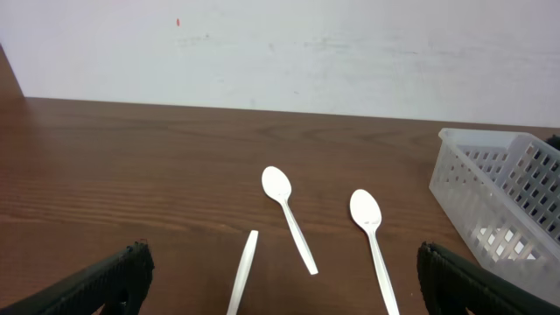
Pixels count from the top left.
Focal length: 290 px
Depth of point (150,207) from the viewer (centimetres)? Looks like 34.8 centimetres.
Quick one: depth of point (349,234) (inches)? Estimated at 13.0 inches.
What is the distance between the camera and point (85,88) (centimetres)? Point (85,88) sits about 58.9 centimetres away.
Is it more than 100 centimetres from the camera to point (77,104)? nope
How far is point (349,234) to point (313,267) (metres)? It's about 0.067 metres.
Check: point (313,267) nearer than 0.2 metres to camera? nope
